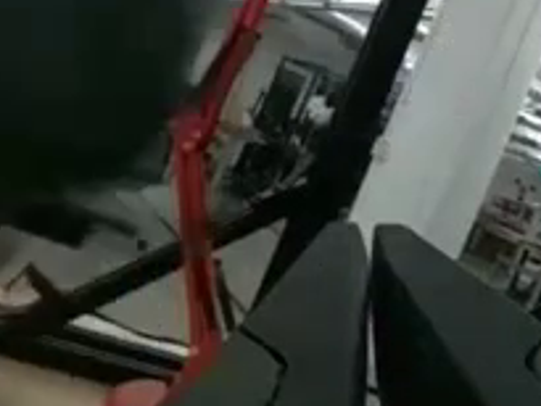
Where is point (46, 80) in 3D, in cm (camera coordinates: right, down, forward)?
(-5.6, -3.1, 21.3)

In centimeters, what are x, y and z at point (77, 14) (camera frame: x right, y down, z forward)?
(-4.8, -4.8, 21.3)

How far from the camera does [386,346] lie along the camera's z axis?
92 millimetres

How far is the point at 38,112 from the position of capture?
0.215 m

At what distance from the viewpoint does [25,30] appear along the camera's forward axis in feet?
0.691

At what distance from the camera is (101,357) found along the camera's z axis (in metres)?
0.998

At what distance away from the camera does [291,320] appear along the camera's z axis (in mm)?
78

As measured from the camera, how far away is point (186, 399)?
0.213ft

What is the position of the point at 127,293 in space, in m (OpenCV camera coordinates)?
(-0.166, 0.104, 1.021)

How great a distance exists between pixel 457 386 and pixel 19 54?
0.169 metres

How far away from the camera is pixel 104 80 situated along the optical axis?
0.217 metres

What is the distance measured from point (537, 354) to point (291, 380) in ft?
0.067

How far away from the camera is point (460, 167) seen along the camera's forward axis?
13.996 feet

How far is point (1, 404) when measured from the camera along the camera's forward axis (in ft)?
2.742
